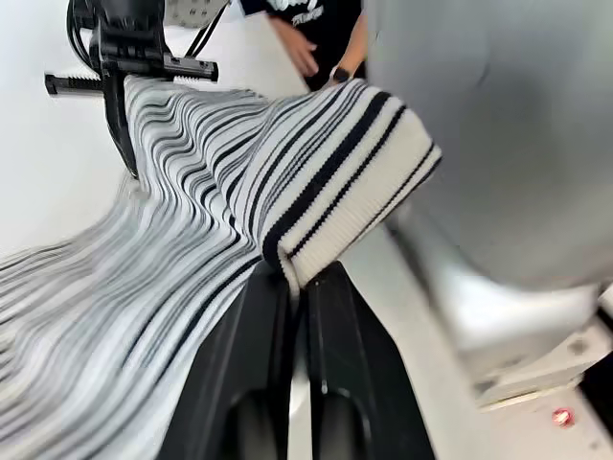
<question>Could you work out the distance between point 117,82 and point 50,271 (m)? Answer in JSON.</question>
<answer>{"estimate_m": 0.132}</answer>
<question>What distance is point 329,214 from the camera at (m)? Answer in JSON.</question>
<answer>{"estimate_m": 0.069}</answer>
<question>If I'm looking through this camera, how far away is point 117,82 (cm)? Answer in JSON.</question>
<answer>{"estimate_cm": 19.3}</answer>
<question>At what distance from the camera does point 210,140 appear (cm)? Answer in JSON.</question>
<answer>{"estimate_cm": 14.9}</answer>
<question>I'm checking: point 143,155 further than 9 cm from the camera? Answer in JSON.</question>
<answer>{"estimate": true}</answer>
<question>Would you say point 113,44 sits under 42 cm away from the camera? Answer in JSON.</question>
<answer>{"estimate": true}</answer>
